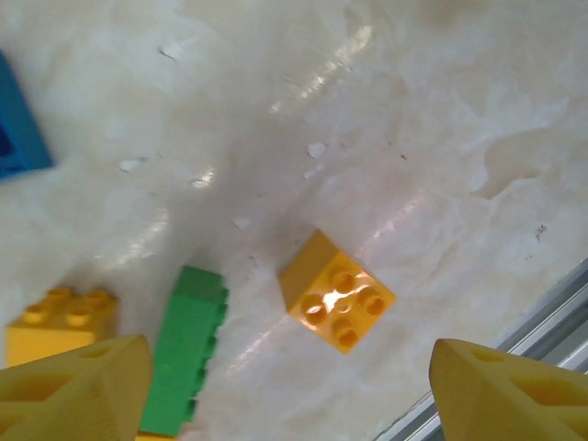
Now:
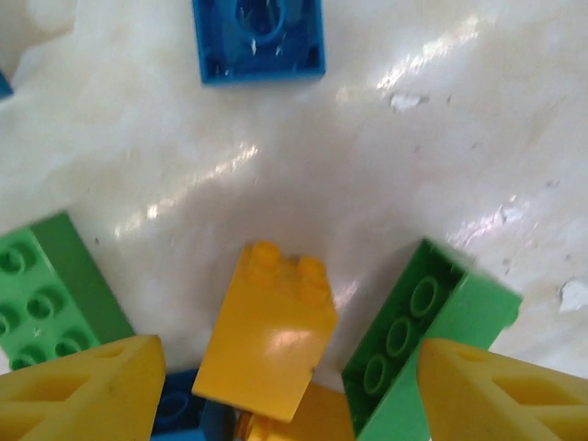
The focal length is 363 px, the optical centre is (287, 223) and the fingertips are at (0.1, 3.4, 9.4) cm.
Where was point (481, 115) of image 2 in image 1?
[188, 160]
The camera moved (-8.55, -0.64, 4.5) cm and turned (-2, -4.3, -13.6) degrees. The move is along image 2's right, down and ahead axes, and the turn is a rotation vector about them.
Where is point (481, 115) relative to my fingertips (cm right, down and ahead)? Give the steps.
Same point in image 1: (188, 160)
Lens distortion: small
With the camera's turn undone = (188, 160) rotated by (2, 4.3, 13.6) degrees = (235, 130)
Disparity in x = 235 - 481 = -246 px
Pixels from centre = 235 - 287 = -52 px
Depth = (focal length * move right - pixels from centre * move ahead) / disparity = (363 * (-8.55) - (-52) * 4.5) / (-246) = (-3103.65 - (-234)) / (-246) = -2869.65 / (-246) = 11.7 cm
Right of the camera = (x - centre x) * depth / focal length = (481 - 287) * 11.7 / 363 = 6.3 cm
Down from the camera = (y - centre y) * depth / focal length = (115 - 223) * 11.7 / 363 = -3.5 cm
From the fingertips = (right, down, depth) - fingertips = (6.3, -3.5, 11.7) - (0.1, 3.4, 9.4) = (6.2, -6.9, 2.3) cm
Between the fingers? no
